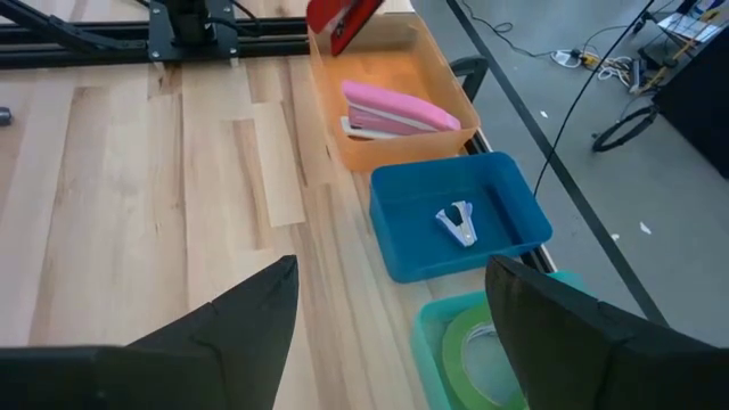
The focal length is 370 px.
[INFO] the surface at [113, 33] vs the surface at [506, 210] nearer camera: surface at [506, 210]
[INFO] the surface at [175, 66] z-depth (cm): 55.4
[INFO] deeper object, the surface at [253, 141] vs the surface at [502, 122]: surface at [502, 122]
